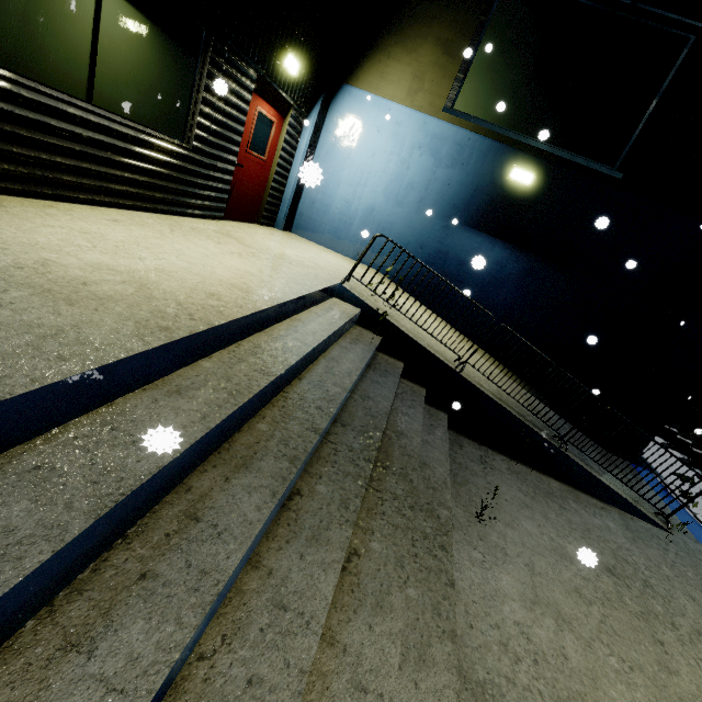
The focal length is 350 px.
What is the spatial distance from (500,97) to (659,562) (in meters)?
8.75

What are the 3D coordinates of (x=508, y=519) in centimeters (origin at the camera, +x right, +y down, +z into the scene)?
(194, 207, 432)

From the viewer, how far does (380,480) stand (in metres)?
3.31

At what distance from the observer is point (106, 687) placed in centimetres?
113

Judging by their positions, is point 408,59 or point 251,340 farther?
point 408,59

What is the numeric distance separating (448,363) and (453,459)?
149 centimetres

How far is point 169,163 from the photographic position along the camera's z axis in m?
4.96

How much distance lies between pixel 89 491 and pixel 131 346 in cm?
81

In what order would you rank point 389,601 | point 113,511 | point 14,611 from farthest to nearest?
point 389,601, point 113,511, point 14,611

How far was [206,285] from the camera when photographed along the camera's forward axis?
3.22 m

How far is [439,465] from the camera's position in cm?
436

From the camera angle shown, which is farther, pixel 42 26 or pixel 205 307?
pixel 42 26

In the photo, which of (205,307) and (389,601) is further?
(205,307)

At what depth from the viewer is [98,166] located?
4.04 metres

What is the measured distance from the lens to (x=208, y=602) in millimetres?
1445

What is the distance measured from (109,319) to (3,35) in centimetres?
303

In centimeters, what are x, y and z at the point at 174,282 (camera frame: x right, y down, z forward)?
(-151, -59, 300)

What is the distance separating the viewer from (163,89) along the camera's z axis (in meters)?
4.53

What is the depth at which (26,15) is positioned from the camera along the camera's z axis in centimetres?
304

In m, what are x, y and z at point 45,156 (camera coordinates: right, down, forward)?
(-3.06, -1.95, 3.51)

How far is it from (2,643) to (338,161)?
921cm

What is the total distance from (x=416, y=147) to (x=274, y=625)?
887cm

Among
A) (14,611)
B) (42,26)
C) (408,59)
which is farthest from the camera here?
(408,59)
